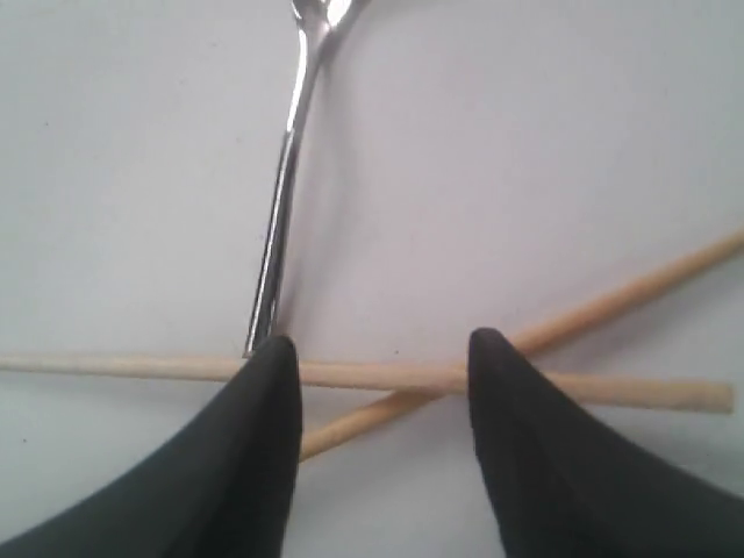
Operator: What would it take, sideways and vertically, for the arm to point at the spoon in millimeters? Number only. Positive means right and up.
Robot: -14, 77
Operator: I need the approach-axis distance from the fingertips to the spoon. Measure in millimeters. Number only.
Robot: 94
